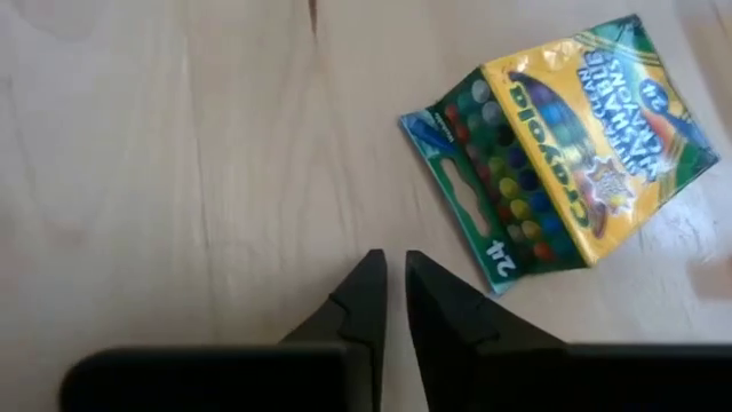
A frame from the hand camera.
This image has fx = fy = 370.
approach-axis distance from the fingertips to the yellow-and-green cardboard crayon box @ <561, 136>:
0.9 inches
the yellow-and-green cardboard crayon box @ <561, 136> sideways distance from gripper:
right: 2.1 inches
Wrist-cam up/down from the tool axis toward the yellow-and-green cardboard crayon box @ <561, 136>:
up
